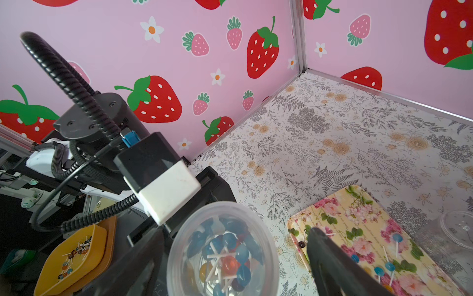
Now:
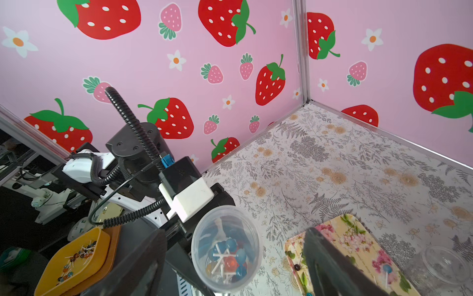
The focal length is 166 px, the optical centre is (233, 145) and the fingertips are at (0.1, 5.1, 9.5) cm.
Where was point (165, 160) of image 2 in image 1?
[128, 140]
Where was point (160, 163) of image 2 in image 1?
[122, 144]
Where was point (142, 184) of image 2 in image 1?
[109, 174]
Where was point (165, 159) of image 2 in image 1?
[127, 138]
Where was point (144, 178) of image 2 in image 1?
[113, 167]
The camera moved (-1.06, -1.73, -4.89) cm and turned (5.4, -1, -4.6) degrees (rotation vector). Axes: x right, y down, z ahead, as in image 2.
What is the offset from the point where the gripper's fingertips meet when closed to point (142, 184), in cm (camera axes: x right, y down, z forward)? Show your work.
Match in image 1: (109, 174)
Lens distortion: small
Without the rotation = (109, 174) rotated by (-5.4, 1, 4.6) degrees = (109, 180)
Disparity in x = 109 - 142 = -33 px
Pixels from centre = 109 - 233 = -124 px
Depth = (focal length * move right - pixels from centre * move ahead) / disparity = (166 * (-1.06) - (-124) * (-4.89)) / (-33) = (-175.96 - 606.36) / (-33) = -782.32 / (-33) = 23.7 cm
Right of the camera: about -13.0 cm
Down from the camera: about 5.3 cm
Offset = (right, down, depth) - fingertips = (-13.0, 5.3, 23.7) - (0.1, 5.1, 9.5) = (-13.1, 0.2, 14.2) cm
Between the fingers? no
